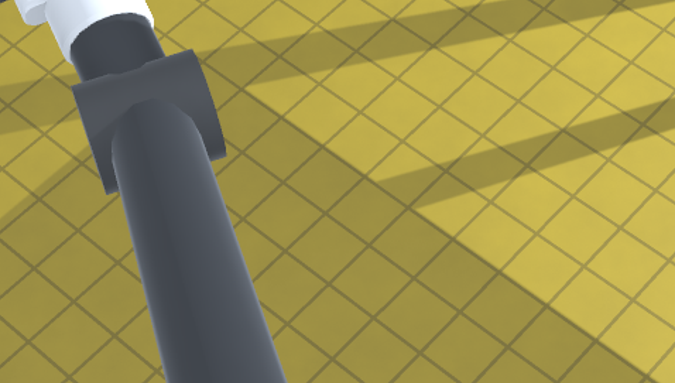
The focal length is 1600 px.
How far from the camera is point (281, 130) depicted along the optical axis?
1.361 meters

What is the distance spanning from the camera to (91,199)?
1331mm

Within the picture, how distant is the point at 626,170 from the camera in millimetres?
1317

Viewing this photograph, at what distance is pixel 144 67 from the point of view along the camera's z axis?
1066 millimetres

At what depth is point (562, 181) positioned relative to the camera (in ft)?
4.311

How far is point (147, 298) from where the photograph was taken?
0.901 metres

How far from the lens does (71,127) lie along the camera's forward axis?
137.5cm

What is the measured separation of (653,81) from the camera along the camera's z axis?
1.368 m

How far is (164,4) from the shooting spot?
4.754 feet
